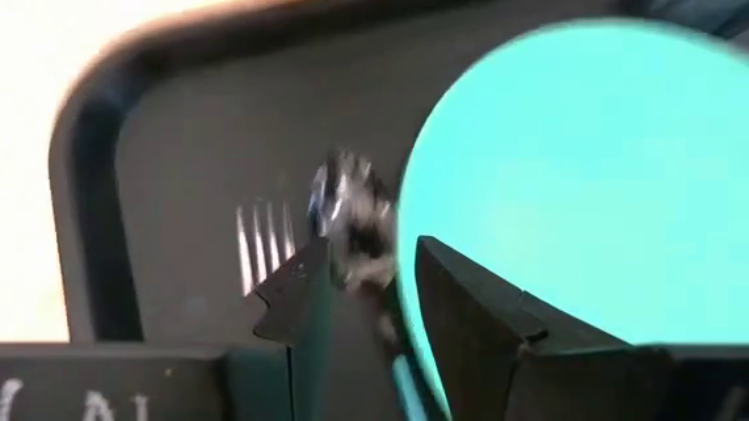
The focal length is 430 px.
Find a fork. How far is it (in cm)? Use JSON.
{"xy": [264, 252], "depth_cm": 20.3}
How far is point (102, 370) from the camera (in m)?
0.035
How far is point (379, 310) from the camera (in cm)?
19.7
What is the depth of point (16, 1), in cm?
23.6
